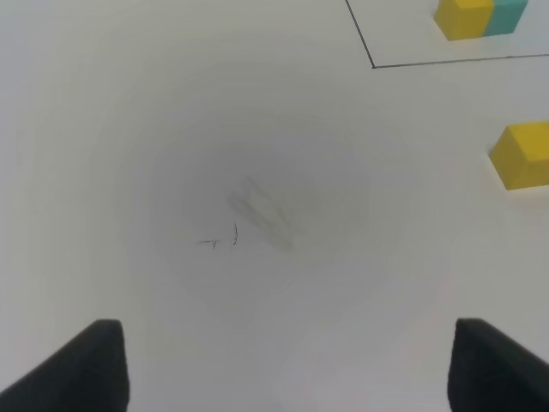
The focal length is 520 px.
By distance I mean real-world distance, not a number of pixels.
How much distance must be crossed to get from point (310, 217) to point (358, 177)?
2.38 inches

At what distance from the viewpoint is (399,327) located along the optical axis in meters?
0.363

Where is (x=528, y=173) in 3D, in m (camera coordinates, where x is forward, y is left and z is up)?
(0.423, -0.201, 0.029)

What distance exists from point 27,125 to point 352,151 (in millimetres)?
280

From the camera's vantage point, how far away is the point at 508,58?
542 millimetres

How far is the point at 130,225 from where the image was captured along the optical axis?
0.397 meters

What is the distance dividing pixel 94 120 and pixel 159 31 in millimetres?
133

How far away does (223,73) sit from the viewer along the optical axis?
1.646 ft

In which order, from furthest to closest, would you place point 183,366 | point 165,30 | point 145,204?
point 165,30
point 145,204
point 183,366

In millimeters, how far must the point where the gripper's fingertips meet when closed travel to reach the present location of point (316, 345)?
237

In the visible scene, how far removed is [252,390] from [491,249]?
0.213m

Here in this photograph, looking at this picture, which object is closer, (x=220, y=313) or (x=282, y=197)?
(x=220, y=313)

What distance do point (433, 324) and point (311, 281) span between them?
0.090 meters

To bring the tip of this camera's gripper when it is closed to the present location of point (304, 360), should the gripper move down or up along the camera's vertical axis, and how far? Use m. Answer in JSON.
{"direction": "down", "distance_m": 0.070}

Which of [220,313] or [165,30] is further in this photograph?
[165,30]

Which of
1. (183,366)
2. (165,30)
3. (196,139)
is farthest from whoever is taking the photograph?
(165,30)

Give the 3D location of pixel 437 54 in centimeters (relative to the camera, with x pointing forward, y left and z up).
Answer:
(53.9, -16.2, 15.9)

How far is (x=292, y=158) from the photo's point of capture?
1.463ft

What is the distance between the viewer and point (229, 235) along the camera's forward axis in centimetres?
39.7

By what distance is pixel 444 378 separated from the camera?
0.343m

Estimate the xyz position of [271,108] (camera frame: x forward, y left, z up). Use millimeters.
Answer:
(479, 7, 93)

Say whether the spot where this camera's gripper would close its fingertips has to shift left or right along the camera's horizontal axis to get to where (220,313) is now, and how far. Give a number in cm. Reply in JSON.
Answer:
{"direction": "left", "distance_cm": 4.4}

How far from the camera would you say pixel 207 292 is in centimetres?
36.9

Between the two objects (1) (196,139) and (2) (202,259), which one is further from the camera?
(1) (196,139)

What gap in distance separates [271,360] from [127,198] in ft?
0.560

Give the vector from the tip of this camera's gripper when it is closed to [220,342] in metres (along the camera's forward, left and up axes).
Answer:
(0.224, 0.043, -0.059)

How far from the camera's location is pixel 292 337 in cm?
35.3
